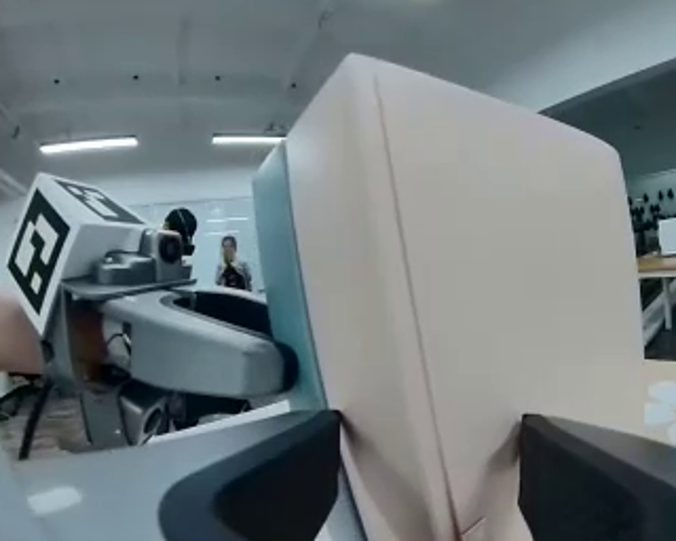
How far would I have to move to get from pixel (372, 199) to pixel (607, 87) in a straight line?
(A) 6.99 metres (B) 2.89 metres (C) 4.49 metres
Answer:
B
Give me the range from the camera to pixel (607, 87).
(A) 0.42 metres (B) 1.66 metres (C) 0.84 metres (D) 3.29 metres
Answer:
B
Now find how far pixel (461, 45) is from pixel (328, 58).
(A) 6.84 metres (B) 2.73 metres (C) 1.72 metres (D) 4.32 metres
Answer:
C
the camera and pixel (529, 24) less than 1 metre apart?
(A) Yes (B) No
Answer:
B
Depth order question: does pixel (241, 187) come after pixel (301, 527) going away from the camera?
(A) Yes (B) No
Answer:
A
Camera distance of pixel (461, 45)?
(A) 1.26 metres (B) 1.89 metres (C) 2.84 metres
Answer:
C
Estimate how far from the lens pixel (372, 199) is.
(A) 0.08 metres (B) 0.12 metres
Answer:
A
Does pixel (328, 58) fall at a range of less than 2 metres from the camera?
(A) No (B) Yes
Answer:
A
